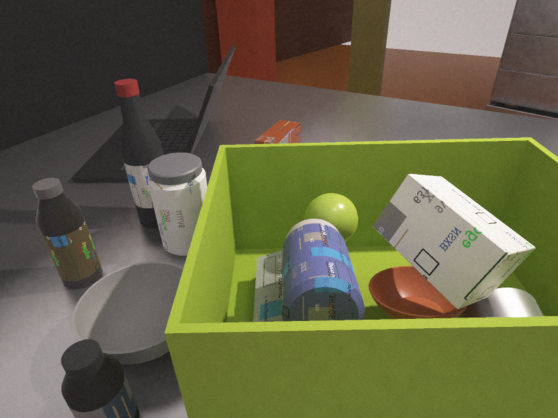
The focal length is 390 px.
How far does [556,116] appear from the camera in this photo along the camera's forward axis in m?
2.034

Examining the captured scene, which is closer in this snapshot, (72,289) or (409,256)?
(409,256)

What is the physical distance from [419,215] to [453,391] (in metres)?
0.155

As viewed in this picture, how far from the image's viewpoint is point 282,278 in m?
0.371

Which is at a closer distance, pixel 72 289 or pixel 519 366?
pixel 519 366

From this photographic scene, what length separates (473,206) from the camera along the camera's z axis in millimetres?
388

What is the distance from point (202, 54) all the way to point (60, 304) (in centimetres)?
114.9

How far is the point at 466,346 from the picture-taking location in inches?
10.58

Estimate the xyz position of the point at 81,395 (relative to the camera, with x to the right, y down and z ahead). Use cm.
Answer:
(-16.0, 15.2, 32.1)

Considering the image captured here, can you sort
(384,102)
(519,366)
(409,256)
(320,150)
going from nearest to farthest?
(519,366)
(409,256)
(320,150)
(384,102)

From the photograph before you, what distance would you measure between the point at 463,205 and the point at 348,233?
0.427 feet

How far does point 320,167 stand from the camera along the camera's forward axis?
0.520 meters

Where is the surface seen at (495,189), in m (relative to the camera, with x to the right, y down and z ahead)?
(0.296, -0.027, 0.539)

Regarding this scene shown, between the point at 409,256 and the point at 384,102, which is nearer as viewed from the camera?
the point at 409,256

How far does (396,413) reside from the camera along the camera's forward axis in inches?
12.36

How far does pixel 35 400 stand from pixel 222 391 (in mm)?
241

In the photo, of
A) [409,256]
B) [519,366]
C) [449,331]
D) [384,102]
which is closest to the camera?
[449,331]

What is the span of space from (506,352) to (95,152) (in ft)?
2.822

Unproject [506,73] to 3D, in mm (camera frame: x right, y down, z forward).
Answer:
(1103, -657, 1913)

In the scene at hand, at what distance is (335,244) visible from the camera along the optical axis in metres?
0.382

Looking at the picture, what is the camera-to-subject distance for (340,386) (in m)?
0.294

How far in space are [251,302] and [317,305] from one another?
0.196 meters

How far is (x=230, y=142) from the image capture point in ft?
3.074
